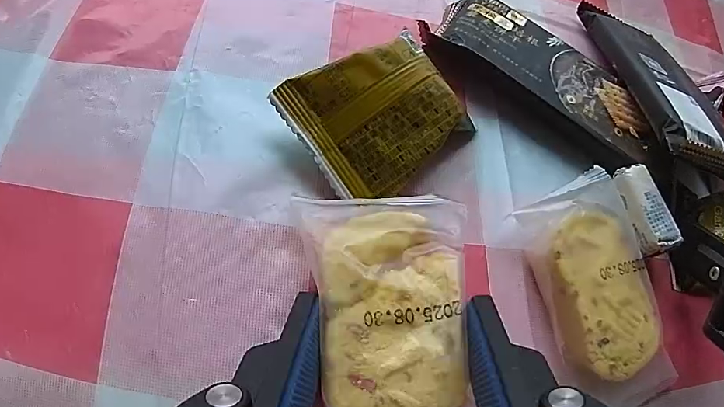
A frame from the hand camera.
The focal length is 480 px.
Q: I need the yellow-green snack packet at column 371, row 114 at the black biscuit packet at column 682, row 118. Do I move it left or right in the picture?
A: Right.
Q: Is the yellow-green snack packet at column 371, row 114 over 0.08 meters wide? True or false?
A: False.
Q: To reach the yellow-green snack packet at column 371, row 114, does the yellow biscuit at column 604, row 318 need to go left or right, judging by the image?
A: Left.
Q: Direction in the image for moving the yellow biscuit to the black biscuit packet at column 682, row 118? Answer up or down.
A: Up.
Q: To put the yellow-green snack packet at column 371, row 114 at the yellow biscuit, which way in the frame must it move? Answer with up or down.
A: Down.
